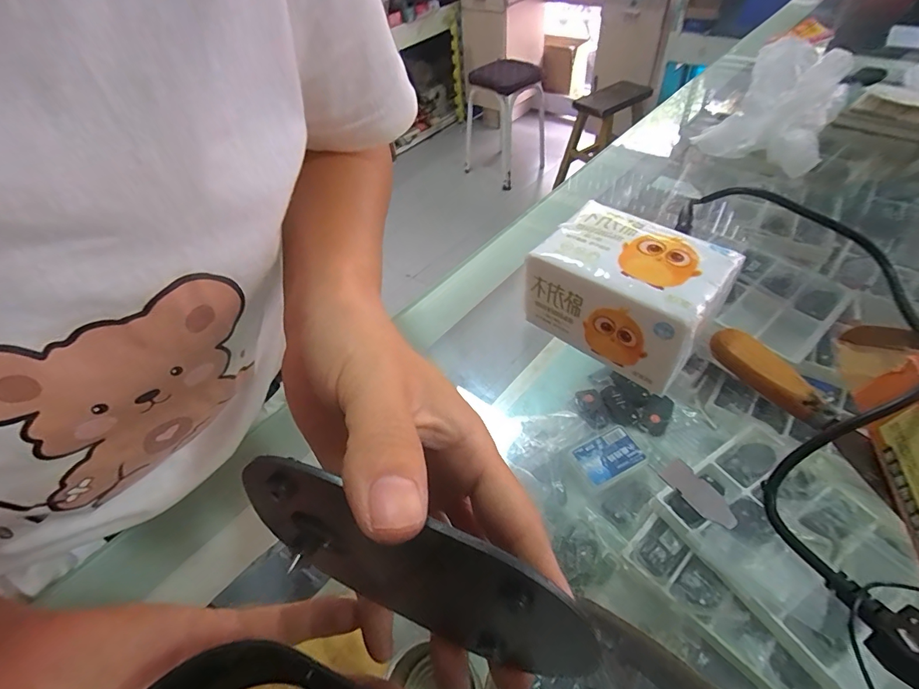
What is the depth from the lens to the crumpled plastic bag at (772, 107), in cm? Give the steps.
Edge pixels: (691, 137), (810, 170)
Real size across the line of sight ≈ 13.9 cm
Size in the image = √((810 − 691)² + (170 − 137)²) = 123 px
Focal length ≈ 420 px
Depth = focal length × real size ÷ size in the image = 420 × 13.9 ÷ 123 = 47.5 cm
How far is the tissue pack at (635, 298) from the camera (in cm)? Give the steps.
Edge pixels: (528, 255), (693, 349)
Real size across the line of sight ≈ 13.6 cm
Size in the image = √((693 − 528)² + (349 − 255)²) = 190 px
Depth = focal length × real size ÷ size in the image = 420 × 13.6 ÷ 190 = 30.1 cm
